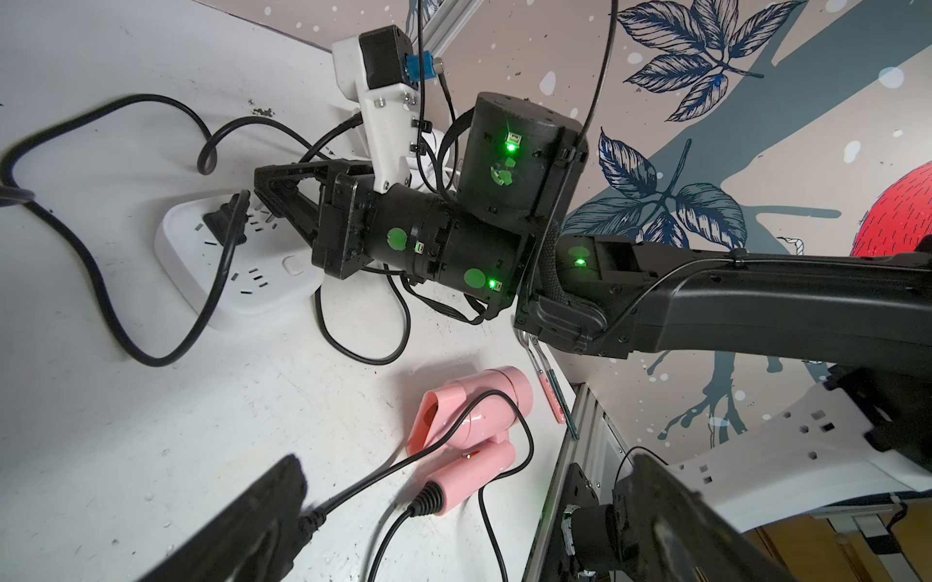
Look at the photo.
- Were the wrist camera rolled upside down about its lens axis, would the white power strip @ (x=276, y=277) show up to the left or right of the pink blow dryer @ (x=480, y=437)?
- Right.
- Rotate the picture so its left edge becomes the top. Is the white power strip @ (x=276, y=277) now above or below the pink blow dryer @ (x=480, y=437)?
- Above.
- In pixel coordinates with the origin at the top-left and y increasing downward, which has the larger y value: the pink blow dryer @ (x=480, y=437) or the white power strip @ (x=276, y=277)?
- The pink blow dryer.
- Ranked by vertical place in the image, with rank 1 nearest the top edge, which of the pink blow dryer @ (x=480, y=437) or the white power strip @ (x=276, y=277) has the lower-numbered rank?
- The white power strip.
